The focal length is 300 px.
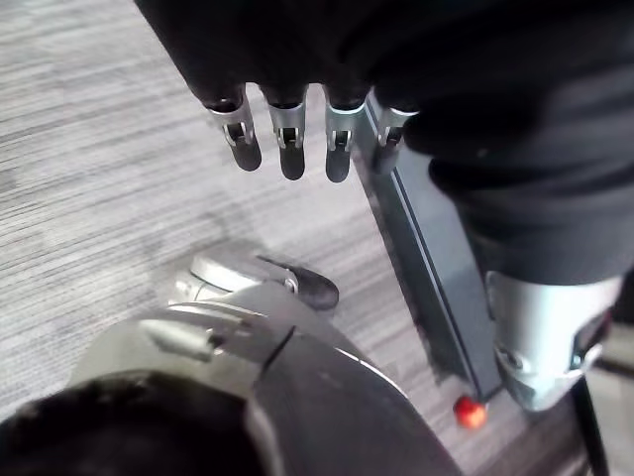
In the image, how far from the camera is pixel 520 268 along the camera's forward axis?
0.079 metres

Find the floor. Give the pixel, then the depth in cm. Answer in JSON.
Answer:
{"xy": [98, 148], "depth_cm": 51.5}

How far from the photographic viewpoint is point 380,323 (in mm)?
646

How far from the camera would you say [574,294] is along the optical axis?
3.04 inches

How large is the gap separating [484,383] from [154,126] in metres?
0.754

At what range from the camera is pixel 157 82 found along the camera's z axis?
54.5 centimetres

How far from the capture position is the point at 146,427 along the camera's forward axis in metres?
0.106

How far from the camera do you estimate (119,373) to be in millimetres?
132

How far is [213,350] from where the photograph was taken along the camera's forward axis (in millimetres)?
148

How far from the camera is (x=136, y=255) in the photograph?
0.523 metres

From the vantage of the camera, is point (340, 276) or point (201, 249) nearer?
point (201, 249)

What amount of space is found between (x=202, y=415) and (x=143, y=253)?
1.636ft

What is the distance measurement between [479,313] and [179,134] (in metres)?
0.640

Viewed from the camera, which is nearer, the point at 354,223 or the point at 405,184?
the point at 405,184

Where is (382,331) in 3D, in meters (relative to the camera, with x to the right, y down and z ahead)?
(0.123, 0.182, 0.647)

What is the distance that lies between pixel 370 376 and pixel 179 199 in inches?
19.91

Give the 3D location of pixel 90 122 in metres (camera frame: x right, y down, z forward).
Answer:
(-0.401, -0.212, 0.513)

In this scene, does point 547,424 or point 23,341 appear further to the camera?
point 547,424
